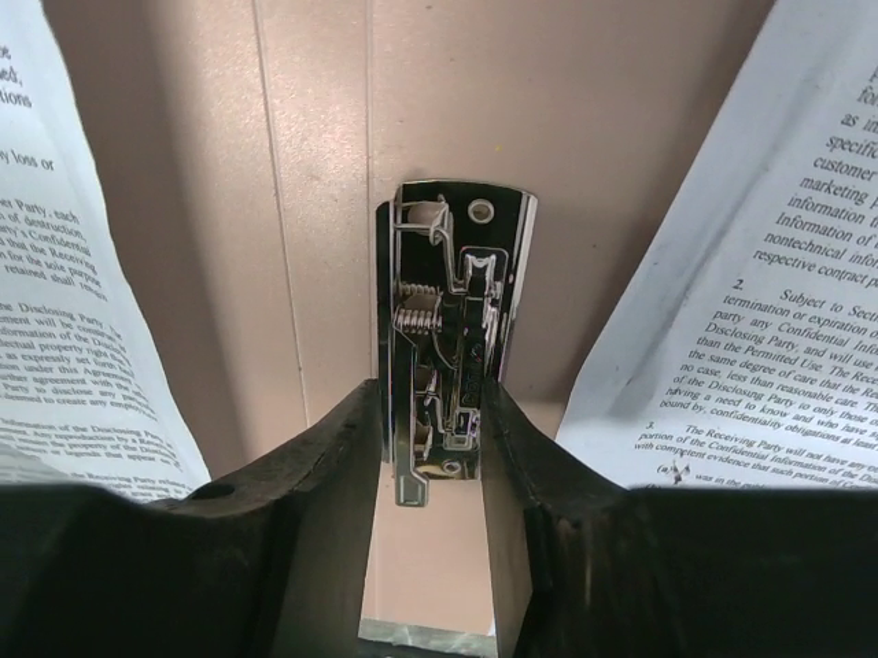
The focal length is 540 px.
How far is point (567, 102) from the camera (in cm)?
10.5
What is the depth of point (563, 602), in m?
0.05
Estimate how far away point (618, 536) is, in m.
0.03
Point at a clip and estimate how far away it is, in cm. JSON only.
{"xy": [453, 243], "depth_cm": 12.2}
